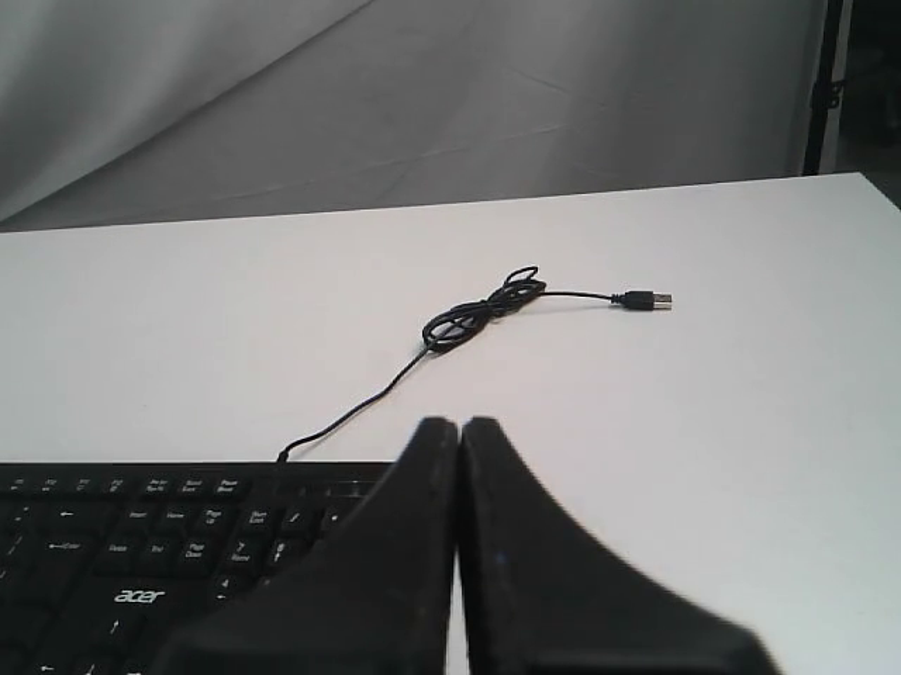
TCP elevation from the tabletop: 7.0 inches
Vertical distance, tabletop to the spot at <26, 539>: 0.8 inches
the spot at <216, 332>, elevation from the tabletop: 0.0 inches
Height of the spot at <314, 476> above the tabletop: 0.7 inches
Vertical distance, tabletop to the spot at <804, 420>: 0.0 inches
